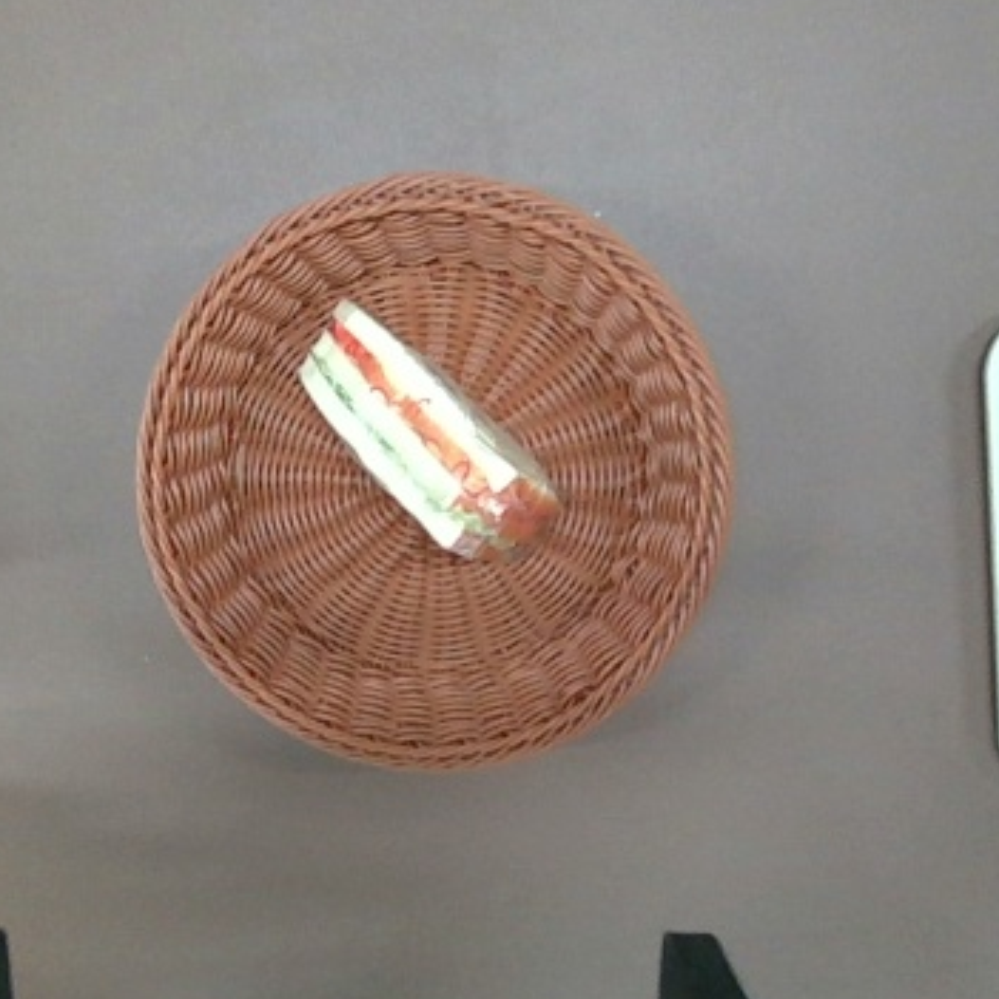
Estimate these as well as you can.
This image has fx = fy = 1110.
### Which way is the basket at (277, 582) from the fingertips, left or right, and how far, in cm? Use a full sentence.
The sideways correction needed to align the end effector with the basket at (277, 582) is 6.6 centimetres to the left.

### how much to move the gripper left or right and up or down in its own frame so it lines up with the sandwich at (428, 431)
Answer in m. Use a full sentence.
Aligning the claw with the sandwich at (428, 431) in the gripper frame takes 0.015 metres to the right and 0.070 metres up.

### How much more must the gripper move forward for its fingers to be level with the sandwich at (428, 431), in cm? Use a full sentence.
In the gripper's forward direction, the gap from the tips to the sandwich at (428, 431) measures 34.0 centimetres.

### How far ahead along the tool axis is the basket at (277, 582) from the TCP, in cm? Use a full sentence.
Ignoring sideways offset, the basket at (277, 582) is ahead of the fingertips along the approach axis by 44.0 centimetres.

